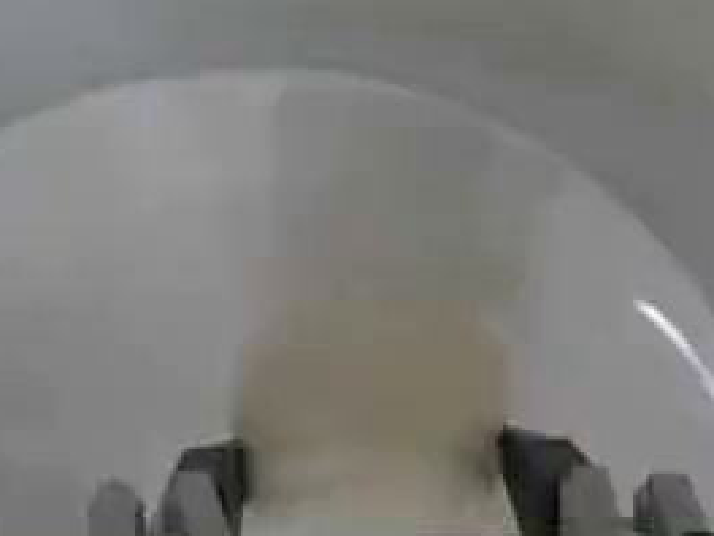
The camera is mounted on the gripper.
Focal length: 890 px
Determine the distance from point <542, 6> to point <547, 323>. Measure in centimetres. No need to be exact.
10 cm
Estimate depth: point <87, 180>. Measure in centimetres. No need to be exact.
23 cm
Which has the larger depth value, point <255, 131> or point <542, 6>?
point <542, 6>
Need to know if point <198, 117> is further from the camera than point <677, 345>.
no
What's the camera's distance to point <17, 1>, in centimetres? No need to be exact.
24 cm
